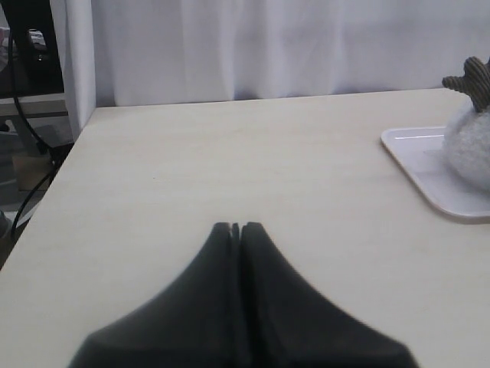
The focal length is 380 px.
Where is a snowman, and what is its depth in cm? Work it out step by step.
Position in the image: (467, 136)
Edge pixels: (466, 60), (466, 180)
Span in the image = 180 - 60 = 120 px
Actual span ≈ 13.6 cm
Depth = focal length × actual span / span in the image = 380 × 13.6 / 120 = 43.1 cm
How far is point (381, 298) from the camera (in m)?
0.324
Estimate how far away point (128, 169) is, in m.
0.512
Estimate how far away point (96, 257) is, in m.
0.376
